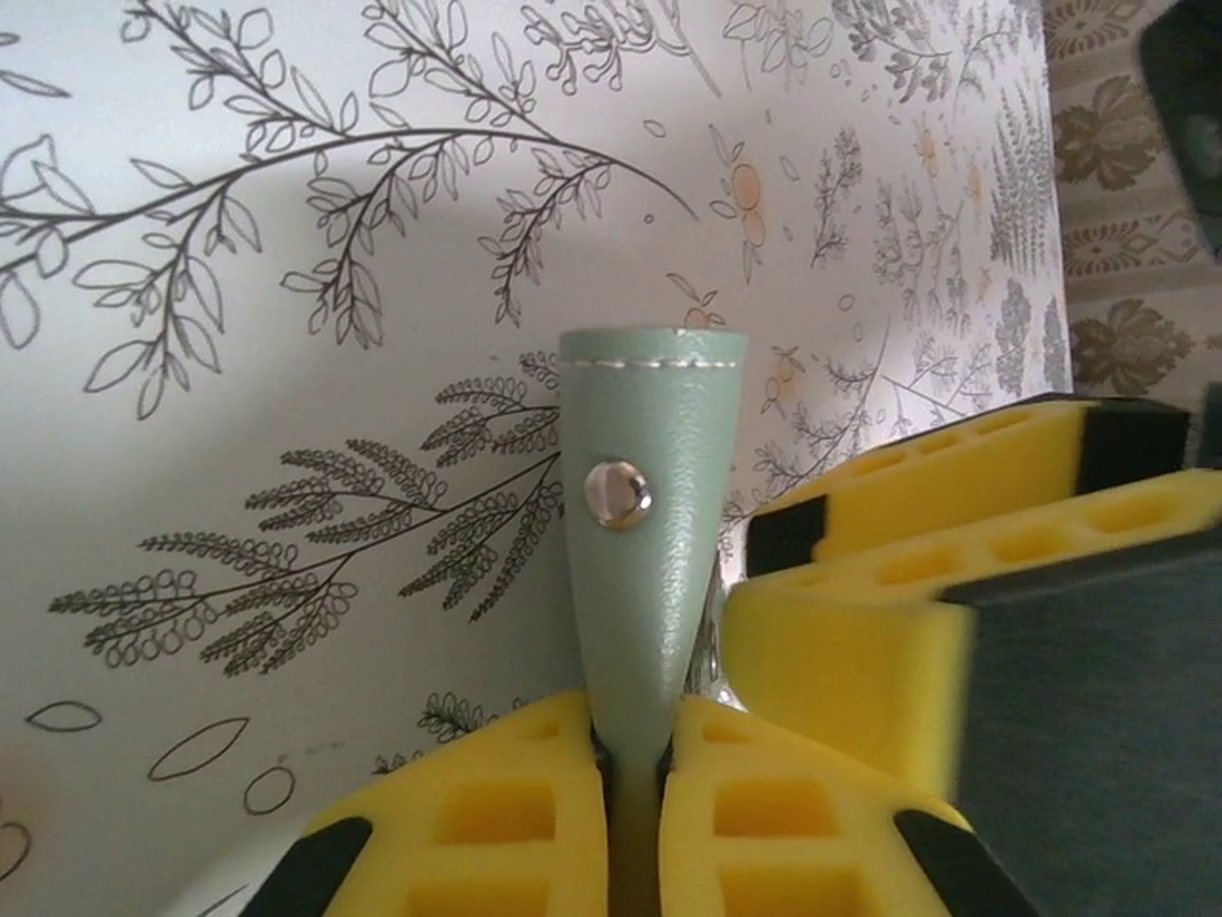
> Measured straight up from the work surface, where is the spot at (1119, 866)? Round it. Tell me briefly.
Its height is 3 inches.
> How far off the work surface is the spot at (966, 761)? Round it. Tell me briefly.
It's 3 inches up.
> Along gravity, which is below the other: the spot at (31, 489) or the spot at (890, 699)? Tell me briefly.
It's the spot at (31, 489).
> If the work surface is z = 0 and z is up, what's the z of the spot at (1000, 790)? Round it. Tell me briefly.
It's 3 inches up.
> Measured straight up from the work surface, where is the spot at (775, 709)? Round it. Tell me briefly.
It's 2 inches up.
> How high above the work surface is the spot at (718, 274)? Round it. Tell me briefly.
It's 0 inches up.
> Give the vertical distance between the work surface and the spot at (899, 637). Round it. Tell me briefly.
Its height is 3 inches.
